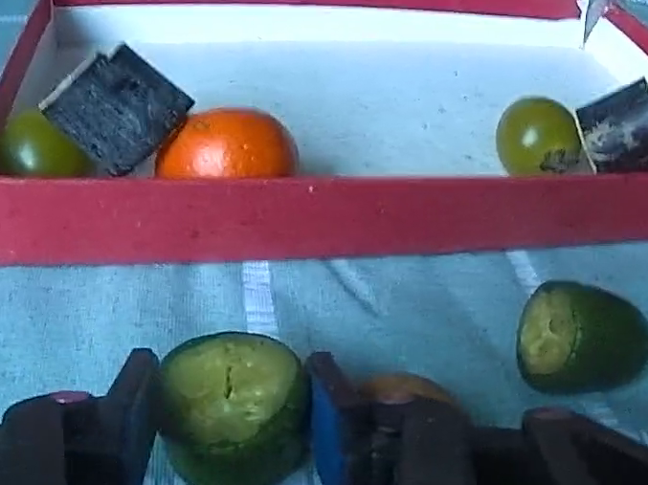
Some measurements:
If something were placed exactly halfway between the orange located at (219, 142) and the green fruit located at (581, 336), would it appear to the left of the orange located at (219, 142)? no
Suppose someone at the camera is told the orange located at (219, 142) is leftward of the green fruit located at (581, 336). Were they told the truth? yes
